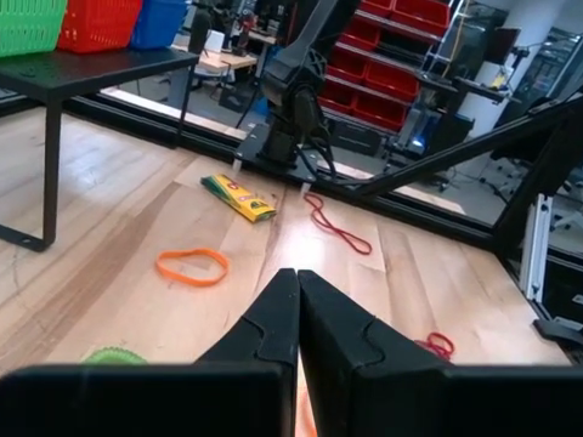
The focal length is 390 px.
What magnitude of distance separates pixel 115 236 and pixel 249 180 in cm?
24.3

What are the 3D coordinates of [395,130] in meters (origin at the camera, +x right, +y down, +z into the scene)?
(1.042, -0.891, 4.077)

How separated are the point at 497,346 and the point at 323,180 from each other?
1.017 ft

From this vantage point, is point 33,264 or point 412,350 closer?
point 412,350

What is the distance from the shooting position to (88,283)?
29.4 centimetres

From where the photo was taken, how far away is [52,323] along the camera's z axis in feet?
0.825

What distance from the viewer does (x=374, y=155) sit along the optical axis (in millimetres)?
3997

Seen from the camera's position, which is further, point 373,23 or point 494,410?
point 373,23

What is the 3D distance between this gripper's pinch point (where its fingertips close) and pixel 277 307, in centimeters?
3.1

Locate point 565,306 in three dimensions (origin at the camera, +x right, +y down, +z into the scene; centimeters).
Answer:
(41.8, 13.5, 62.9)

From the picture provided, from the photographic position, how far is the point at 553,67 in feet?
13.127

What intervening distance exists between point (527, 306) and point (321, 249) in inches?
10.66

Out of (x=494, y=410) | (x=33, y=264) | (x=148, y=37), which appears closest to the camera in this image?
(x=494, y=410)

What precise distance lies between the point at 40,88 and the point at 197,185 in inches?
10.34

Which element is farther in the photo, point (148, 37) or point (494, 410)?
point (148, 37)

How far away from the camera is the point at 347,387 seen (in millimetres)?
62

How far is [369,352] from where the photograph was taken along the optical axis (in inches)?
2.46

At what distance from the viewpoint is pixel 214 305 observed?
12.62 inches

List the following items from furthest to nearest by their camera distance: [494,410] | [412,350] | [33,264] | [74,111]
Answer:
[74,111], [33,264], [412,350], [494,410]

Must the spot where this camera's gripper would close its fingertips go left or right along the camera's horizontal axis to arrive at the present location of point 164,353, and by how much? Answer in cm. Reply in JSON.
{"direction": "left", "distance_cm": 8.9}

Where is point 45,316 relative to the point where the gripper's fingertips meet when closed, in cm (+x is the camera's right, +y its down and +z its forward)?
(-17.0, 4.7, 14.5)

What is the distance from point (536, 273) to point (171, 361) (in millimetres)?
489

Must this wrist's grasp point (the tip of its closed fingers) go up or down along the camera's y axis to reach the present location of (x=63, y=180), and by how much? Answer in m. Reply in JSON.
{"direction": "up", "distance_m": 0.062}

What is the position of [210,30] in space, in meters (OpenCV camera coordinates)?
(-0.400, -0.925, 1.914)

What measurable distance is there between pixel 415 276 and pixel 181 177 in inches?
12.43

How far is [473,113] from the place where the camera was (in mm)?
3811

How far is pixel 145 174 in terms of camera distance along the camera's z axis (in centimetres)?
47.9
